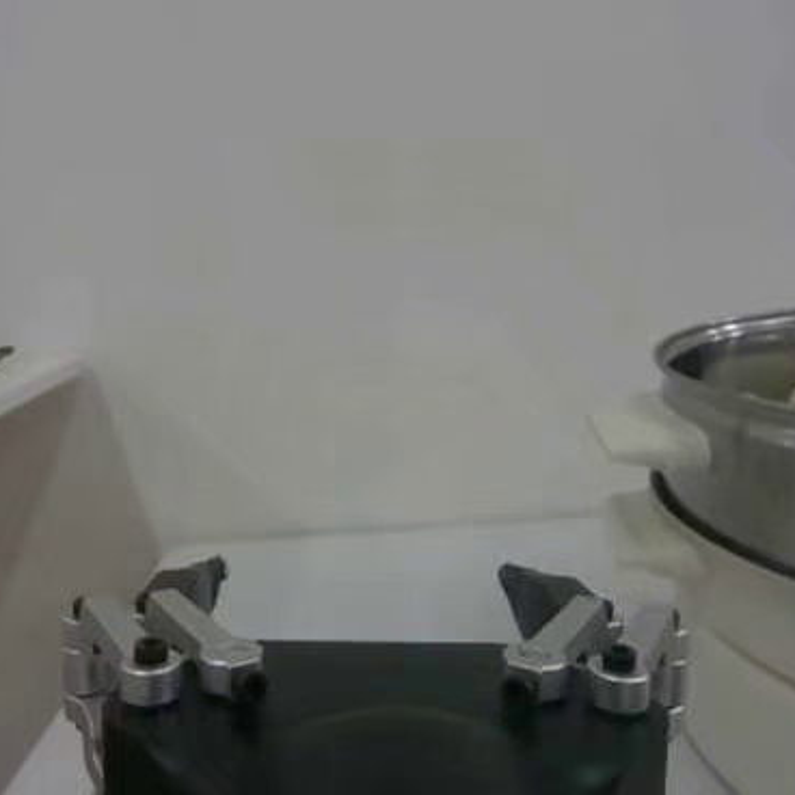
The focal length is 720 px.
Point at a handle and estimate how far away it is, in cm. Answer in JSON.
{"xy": [649, 437], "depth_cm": 34.1}
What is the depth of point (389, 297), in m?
0.681
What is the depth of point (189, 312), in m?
0.699
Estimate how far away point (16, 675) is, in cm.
80.2
